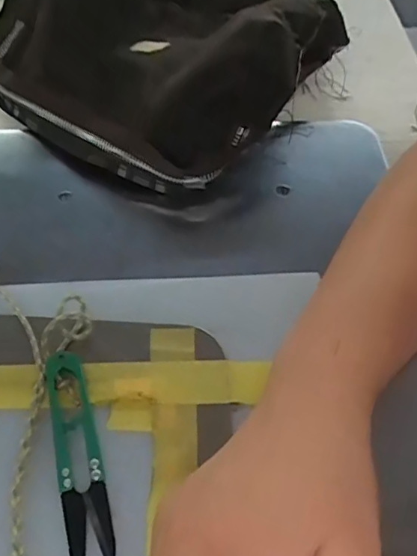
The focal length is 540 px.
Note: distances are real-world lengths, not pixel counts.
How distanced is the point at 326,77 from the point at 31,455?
0.37 meters

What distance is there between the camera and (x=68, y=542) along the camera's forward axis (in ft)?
0.79

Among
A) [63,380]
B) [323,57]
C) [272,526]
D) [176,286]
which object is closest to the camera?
[272,526]

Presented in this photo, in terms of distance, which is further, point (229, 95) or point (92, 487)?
point (229, 95)

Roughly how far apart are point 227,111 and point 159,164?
0.193ft

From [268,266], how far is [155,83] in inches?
6.26

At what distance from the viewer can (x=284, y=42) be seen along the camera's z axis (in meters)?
0.36

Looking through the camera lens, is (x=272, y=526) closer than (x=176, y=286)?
Yes

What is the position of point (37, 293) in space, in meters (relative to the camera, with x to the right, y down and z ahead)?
(-0.102, 0.009, 0.316)

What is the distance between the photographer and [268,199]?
0.37 m

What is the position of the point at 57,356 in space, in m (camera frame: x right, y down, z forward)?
(-0.080, 0.042, 0.281)

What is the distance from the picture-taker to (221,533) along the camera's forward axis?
6.77 inches

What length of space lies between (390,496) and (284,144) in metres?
0.28

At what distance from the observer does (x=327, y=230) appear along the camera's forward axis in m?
0.36

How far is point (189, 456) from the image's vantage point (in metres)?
0.26

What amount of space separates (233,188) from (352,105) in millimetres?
155

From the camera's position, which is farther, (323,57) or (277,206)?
(323,57)

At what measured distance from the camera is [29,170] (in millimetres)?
378

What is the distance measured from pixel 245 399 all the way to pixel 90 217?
6.42 inches

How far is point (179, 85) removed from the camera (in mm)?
363

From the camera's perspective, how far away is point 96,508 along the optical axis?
0.815 feet

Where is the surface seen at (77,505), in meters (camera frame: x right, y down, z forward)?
(-0.061, 0.106, 0.249)

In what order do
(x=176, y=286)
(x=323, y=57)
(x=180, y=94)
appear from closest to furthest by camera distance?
(x=176, y=286) < (x=180, y=94) < (x=323, y=57)
